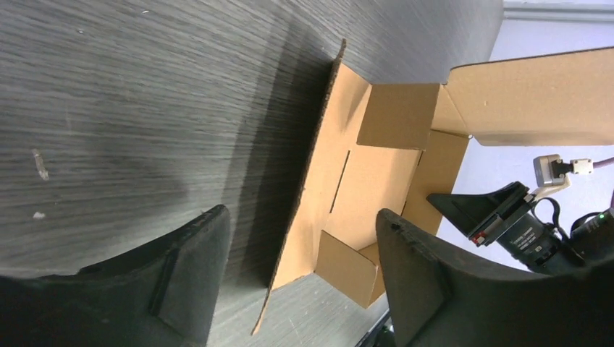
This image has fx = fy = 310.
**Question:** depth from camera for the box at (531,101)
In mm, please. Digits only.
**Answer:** 247

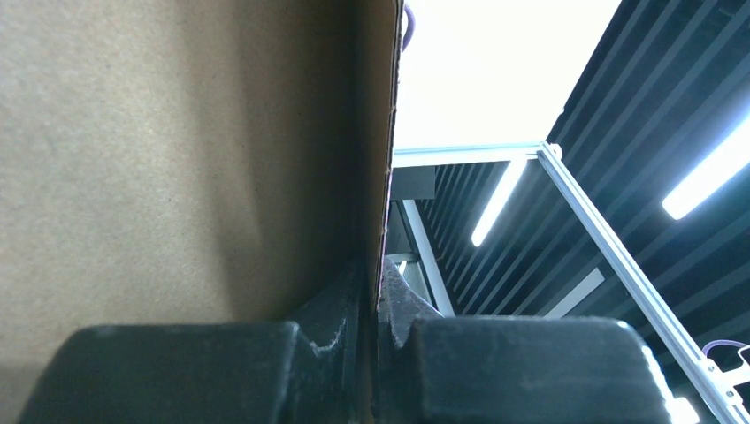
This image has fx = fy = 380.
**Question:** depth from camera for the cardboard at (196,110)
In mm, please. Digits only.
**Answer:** 114

